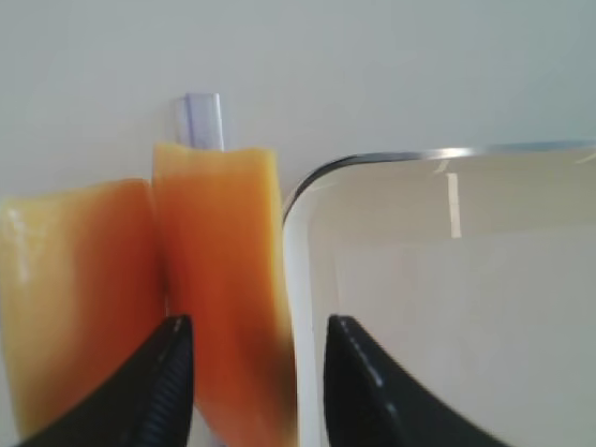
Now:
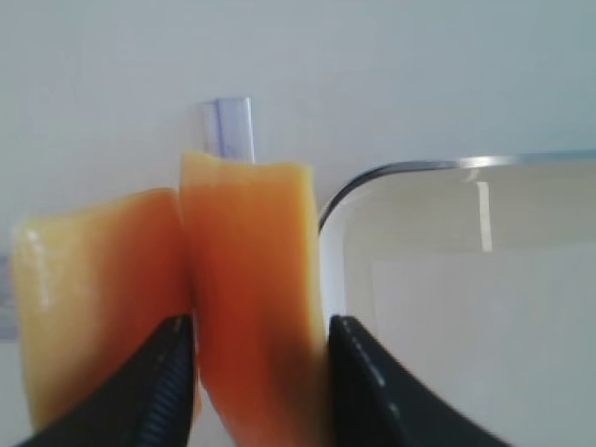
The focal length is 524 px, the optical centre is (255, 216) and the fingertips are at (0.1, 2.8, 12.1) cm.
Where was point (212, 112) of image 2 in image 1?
[184, 107]
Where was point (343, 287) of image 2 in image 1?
[308, 275]
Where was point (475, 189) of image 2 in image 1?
[444, 180]
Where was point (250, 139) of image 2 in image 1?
[219, 133]
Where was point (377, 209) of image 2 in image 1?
[342, 199]
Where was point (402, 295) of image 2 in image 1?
[366, 281]
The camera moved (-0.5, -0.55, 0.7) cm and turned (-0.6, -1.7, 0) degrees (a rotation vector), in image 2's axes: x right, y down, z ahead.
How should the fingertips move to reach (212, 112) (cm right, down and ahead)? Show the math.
Same point in image 1: (184, 107)
Lens distortion: small
Corrected for the turn = (184, 107) rotated by (0.6, 1.7, 0) degrees = (200, 102)
Disparity in x = 200 - 212 = -12 px
Pixels from centre = 200 - 255 = -55 px
Depth = (focal length × move right - pixels from centre × move ahead) / disparity = (524 × (-0.5) - (-55) × 0.7) / (-12) = (-262 - (-38.5)) / (-12) = -223.5 / (-12) = 18.6 cm
Right of the camera = (x - centre x) × depth / focal length = (212 - 255) × 18.6 / 524 = -1.5 cm
Down from the camera = (y - centre y) × depth / focal length = (112 - 216) × 18.6 / 524 = -3.7 cm
Offset = (right, down, depth) - fingertips = (-1.5, -3.7, 18.6) - (0.1, 2.8, 12.1) = (-1.6, -6.5, 6.5) cm
Is that point where the fingertips would close? no
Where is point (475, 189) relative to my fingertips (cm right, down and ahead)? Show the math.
Same point in image 1: (444, 180)
Lens distortion: small
Corrected for the turn = (444, 180) rotated by (0.6, 1.7, 0) degrees = (462, 174)
Disparity in y = 174 - 189 = -15 px
Pixels from centre = 174 - 216 = -42 px
Depth = (focal length × move down - pixels from centre × move ahead) / disparity = (524 × (-0.55) - (-42) × 0.7) / (-15) = (-288.2 - (-29.4)) / (-15) = -258.8 / (-15) = 17.3 cm
Right of the camera = (x - centre x) × depth / focal length = (475 - 255) × 17.3 / 524 = 7.3 cm
Down from the camera = (y - centre y) × depth / focal length = (189 - 216) × 17.3 / 524 = -0.9 cm
Offset = (right, down, depth) - fingertips = (7.3, -0.9, 17.3) - (0.1, 2.8, 12.1) = (7.2, -3.7, 5.2) cm
Is that point where the fingertips would close? no
